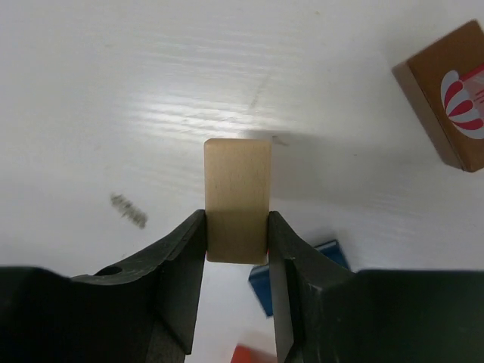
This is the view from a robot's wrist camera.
Toward the pale wood block near (237, 162), does the dark blue block near (259, 280) need to move up or down in the image?
up
Please say whether the pale wood block near (237, 162) is too wide for gripper fingers that open to 0.044 m.
no
